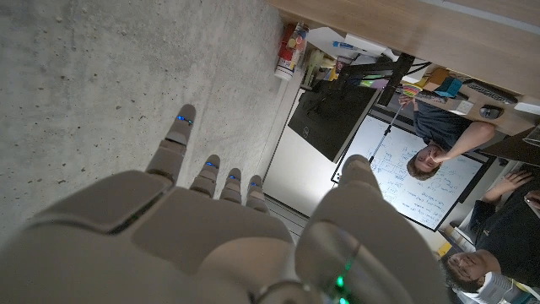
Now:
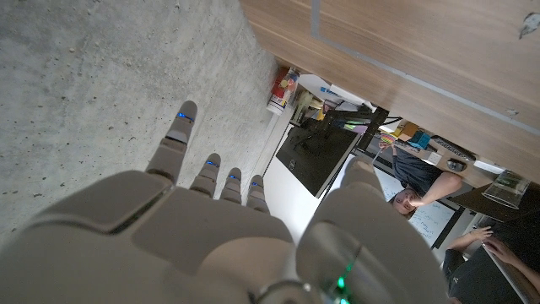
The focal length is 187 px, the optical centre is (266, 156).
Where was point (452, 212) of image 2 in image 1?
[480, 165]
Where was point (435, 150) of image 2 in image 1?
[466, 98]
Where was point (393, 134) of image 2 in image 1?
[417, 85]
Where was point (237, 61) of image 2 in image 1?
[239, 20]
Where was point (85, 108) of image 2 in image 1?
[88, 87]
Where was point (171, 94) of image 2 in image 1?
[174, 65]
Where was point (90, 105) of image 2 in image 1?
[92, 83]
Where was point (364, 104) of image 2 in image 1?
[383, 54]
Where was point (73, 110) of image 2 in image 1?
[76, 90]
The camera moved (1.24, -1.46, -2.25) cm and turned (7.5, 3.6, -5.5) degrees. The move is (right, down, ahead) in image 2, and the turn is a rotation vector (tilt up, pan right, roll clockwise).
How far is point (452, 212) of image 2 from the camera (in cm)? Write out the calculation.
In image 1: (480, 165)
Lens distortion: small
Without the rotation = (480, 165) rotated by (-7.5, -3.6, 5.5) degrees = (456, 208)
Parallax in x = 456 - 452 = 4 px, too small to triangulate
Estimated depth ≈ 190.7 cm
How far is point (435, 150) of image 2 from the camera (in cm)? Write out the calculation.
In image 1: (466, 98)
Lens distortion: small
Without the rotation = (466, 98) rotated by (-7.5, -3.6, 5.5) degrees = (441, 144)
Parallax in x = 441 - 435 = 6 px, too small to triangulate
Estimated depth ≈ 94.4 cm
